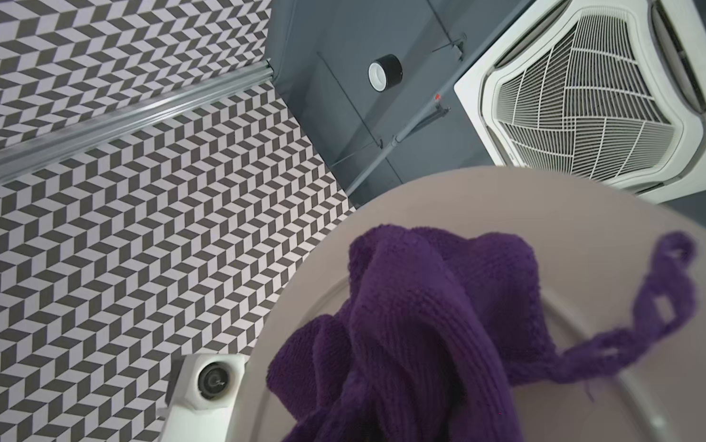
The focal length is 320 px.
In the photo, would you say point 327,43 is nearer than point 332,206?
No

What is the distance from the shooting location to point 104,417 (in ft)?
1.88

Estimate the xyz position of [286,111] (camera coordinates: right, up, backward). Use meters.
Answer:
(-0.159, 0.252, -0.812)

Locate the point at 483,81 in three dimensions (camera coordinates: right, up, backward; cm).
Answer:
(45.0, 44.3, -107.2)

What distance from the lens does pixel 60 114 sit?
559mm

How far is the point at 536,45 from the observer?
0.91m

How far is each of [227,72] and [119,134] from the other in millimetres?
240

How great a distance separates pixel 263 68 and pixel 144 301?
53.0 cm

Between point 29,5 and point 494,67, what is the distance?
1.08 metres

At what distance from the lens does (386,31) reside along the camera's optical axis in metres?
1.71

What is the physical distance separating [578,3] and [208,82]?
0.94m

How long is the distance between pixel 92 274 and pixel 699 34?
1351 mm

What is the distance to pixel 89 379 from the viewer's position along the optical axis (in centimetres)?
57.6

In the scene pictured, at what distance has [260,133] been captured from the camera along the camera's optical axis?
778 millimetres

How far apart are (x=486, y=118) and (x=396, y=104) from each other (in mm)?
834

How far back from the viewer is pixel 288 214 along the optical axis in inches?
30.30

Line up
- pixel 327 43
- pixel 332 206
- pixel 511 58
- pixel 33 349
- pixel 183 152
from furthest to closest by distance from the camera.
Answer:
pixel 327 43 > pixel 511 58 > pixel 332 206 > pixel 183 152 > pixel 33 349

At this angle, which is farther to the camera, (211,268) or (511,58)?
(511,58)

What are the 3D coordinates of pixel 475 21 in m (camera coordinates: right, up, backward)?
(0.531, 0.795, -1.349)

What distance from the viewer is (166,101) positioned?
675 mm

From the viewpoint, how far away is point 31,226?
0.59 metres

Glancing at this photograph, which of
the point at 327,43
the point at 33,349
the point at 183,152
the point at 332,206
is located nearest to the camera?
the point at 33,349

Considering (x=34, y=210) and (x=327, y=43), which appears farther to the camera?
(x=327, y=43)
